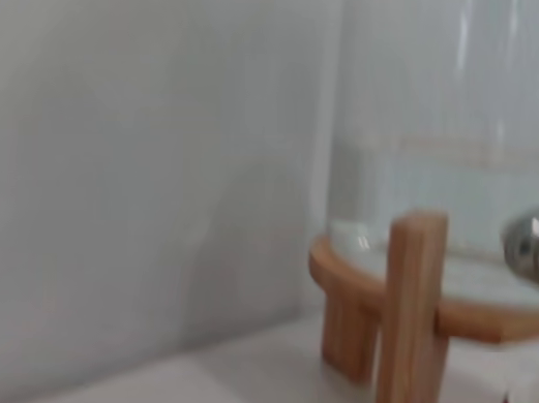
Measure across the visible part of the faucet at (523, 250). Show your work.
True size ≈ 2.7 cm
Edges: (523, 213), (523, 278)
Apparent size = 278 - 213 = 65 px
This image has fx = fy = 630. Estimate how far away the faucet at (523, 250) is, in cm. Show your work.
Distance from the camera = focal length · true size / apparent size = 630 · 2.7 / 65 = 26.2 cm
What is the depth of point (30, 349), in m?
0.368
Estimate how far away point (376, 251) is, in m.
0.297
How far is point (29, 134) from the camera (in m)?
0.338
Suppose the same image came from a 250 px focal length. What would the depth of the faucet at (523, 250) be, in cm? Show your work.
Distance from the camera = focal length · true size / apparent size = 250 · 2.7 / 65 = 10.4 cm
